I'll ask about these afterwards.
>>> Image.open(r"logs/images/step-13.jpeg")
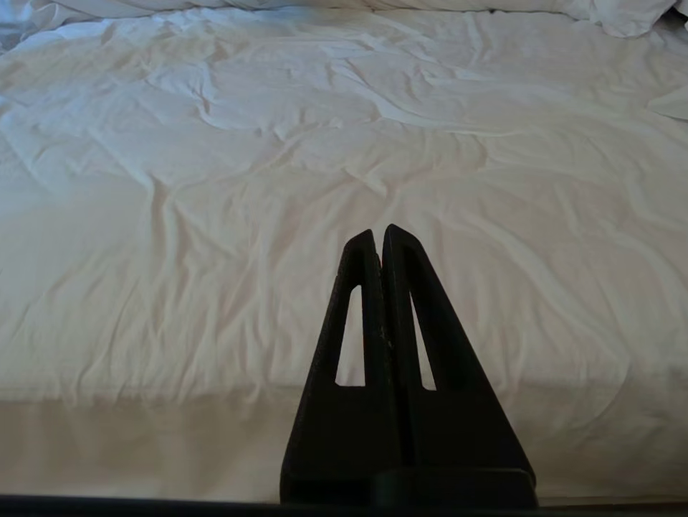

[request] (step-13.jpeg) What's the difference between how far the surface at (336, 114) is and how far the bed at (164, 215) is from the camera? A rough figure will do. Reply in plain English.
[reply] The surface at (336, 114) is 199mm farther back.
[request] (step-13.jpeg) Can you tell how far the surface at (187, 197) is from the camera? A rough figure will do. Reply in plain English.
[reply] The camera is 602mm from the surface at (187, 197).
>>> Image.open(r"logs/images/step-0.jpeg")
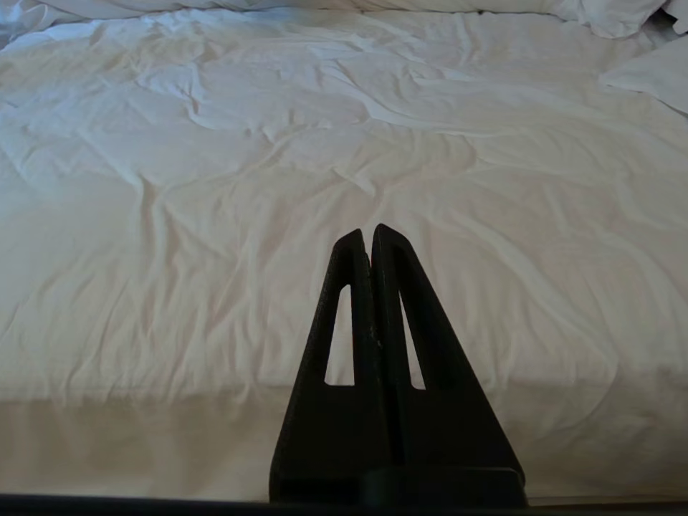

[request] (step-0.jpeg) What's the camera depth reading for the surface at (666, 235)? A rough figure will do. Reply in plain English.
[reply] Depth: 539mm.
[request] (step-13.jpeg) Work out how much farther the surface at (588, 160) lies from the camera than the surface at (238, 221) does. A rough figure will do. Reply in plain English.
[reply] by 86mm
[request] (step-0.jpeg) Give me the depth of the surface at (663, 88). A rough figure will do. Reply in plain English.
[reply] About 811mm from the camera.
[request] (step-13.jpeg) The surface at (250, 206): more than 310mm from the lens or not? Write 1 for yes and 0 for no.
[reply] 1
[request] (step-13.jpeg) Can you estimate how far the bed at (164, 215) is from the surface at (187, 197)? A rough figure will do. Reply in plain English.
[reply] It comes to 42mm.
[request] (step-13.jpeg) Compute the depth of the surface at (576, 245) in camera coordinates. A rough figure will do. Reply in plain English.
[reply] 522mm.
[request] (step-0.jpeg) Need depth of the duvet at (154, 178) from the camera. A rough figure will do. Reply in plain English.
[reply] Roughly 631mm.
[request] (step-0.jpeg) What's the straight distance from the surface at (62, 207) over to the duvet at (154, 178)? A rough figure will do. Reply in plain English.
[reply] Best guess: 121mm.
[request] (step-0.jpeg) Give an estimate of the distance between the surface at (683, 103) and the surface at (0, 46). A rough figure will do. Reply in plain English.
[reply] They're about 1481mm apart.
